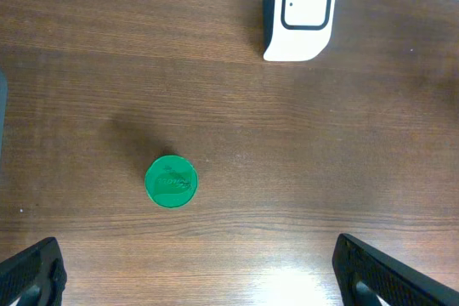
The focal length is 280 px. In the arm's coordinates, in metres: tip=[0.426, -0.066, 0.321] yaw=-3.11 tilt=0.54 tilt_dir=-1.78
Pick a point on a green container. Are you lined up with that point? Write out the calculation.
Green container: pixel (171, 181)
Spot straight below the gripper: (170, 193)
Error right in the picture ≈ 0.001 m
Error up in the picture ≈ 0.016 m
Picture right, in the arm's axes = (cos(yaw), sin(yaw)) = (cos(-3.11), sin(-3.11)) = (-1.000, -0.032)
Picture up, in the arm's axes = (-sin(yaw), cos(yaw)) = (0.032, -1.000)
Move = error right × picture right + error up × picture up = 0.001 × (-1.000, -0.032) + 0.016 × (0.032, -1.000) = (0.000, -0.016) m
Target = tip + move = (0.426, -0.066) + (0.000, -0.016) = (0.426, -0.082) m
Distance to move = √(0.000² + (-0.016)²) = 0.016 m
Lined up (within 0.02 m)? 0.016 < 0.02, so yes
